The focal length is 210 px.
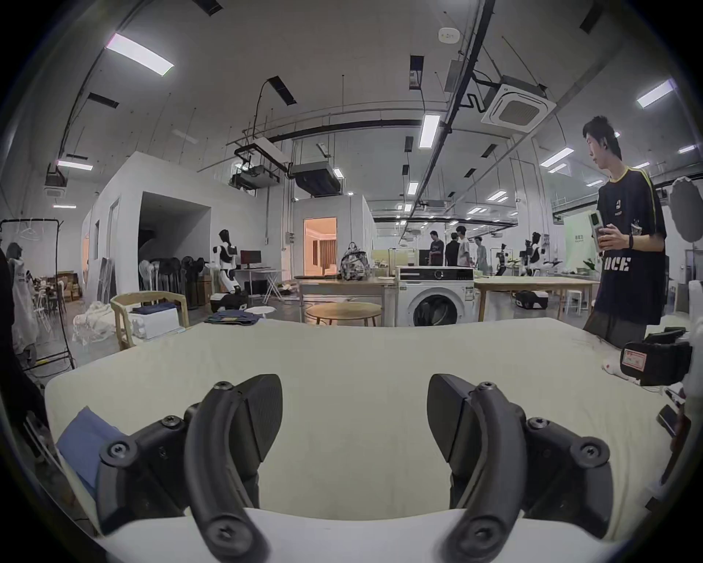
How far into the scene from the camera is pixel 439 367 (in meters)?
0.571

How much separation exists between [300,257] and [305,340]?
6.087 meters

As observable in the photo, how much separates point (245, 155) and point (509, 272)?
8282 mm

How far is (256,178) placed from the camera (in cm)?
499.4

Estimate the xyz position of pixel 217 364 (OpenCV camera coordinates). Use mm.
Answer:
(-419, 257, 530)

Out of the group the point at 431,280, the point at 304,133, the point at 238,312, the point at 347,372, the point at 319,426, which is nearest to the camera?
the point at 319,426

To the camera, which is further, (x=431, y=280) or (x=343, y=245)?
(x=343, y=245)

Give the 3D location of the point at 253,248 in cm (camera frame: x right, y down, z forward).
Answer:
(-290.2, -99.2, 566.0)

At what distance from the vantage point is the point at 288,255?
6351 millimetres

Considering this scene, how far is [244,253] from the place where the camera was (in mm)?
4958

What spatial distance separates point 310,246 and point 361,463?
700.7 centimetres

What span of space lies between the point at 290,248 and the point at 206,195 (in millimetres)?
3098

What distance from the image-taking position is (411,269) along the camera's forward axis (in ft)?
4.813

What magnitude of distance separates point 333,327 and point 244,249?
207.91 inches

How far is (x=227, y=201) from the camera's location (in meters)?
4.601

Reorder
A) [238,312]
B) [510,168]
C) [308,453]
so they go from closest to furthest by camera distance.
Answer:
[308,453]
[238,312]
[510,168]

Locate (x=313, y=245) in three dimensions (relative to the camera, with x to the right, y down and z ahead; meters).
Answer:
(-1.294, -1.252, 6.986)

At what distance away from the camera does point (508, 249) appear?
213.71 inches

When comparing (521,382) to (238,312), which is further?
(238,312)

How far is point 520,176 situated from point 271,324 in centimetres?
762.4

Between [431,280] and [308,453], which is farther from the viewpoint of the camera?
[431,280]

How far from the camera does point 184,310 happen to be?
3.918 feet

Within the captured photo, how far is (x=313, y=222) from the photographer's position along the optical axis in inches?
265.82
